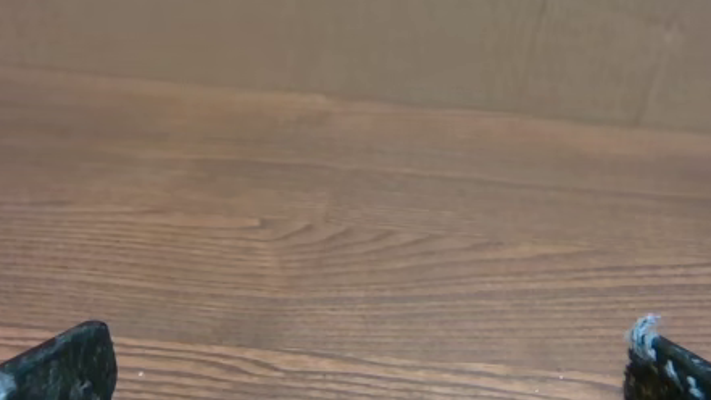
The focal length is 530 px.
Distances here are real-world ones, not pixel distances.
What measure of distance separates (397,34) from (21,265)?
41.4 cm

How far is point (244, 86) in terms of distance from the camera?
2.034 feet

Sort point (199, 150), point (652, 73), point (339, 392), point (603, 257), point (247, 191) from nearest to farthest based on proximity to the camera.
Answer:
1. point (339, 392)
2. point (603, 257)
3. point (247, 191)
4. point (199, 150)
5. point (652, 73)

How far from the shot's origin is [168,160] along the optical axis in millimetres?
474

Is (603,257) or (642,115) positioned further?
(642,115)

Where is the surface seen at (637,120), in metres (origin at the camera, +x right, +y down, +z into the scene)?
(0.341, -0.096, 0.611)

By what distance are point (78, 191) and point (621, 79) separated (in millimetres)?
569

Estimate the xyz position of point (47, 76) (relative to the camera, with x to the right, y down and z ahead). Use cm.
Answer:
(-35.6, -14.3, 61.1)

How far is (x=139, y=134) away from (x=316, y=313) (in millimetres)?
289

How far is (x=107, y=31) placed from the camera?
59.6 cm

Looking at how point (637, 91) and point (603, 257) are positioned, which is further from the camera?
point (637, 91)

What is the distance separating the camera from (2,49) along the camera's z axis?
24.29 inches

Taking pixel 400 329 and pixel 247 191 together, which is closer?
pixel 400 329

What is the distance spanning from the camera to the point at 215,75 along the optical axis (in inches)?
24.21

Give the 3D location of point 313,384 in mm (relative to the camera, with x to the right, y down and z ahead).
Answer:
(-22, 99, 291)

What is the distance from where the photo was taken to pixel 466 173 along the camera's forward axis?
1.592 ft

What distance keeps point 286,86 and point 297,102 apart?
0.120 feet

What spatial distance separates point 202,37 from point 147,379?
1.368 feet

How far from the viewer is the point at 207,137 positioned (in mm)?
513

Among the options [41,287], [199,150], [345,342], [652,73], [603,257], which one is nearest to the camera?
[345,342]

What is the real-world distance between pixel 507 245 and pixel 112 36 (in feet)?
1.621

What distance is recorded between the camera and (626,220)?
0.437 m

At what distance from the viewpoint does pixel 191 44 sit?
1.959ft
